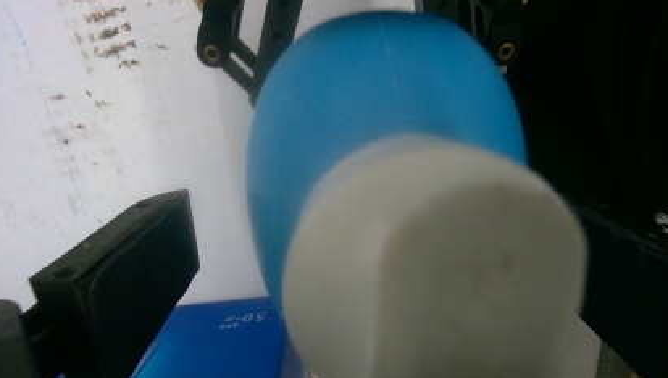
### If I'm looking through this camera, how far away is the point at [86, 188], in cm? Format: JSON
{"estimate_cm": 26.7}

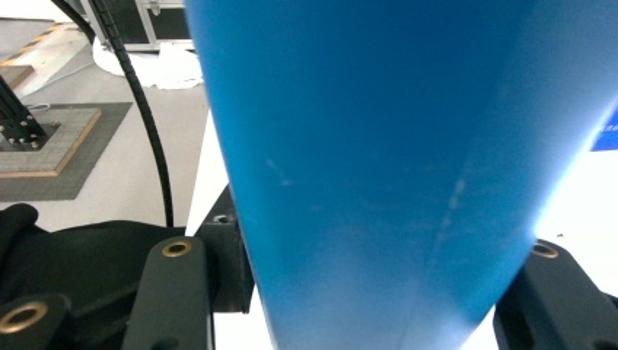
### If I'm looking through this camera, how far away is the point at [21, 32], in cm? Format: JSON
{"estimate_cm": 215.2}

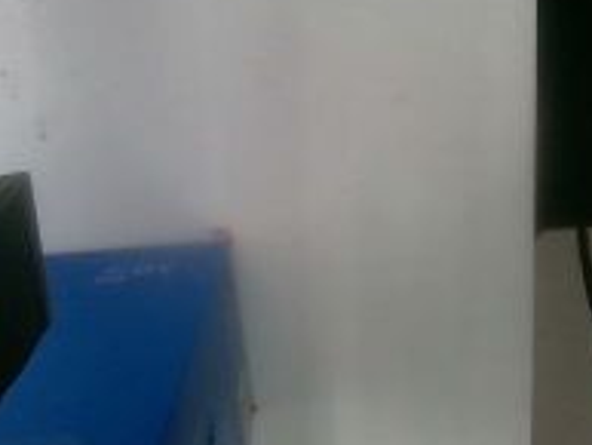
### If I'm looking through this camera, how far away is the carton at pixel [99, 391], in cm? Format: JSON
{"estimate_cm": 21.0}

